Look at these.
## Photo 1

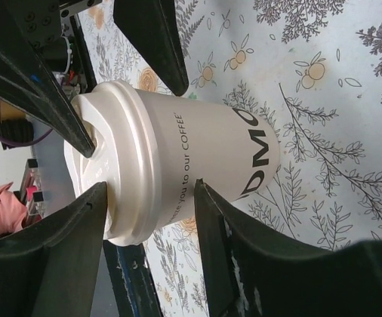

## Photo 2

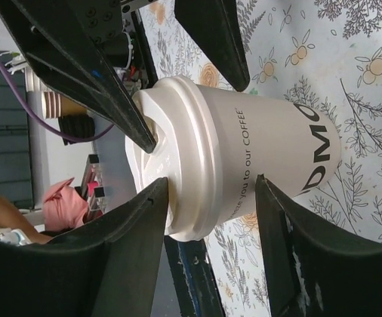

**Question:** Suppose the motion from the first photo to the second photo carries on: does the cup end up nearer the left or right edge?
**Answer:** Right

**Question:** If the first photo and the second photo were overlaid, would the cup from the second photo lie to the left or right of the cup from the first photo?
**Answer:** Right

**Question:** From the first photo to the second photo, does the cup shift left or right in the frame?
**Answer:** Right

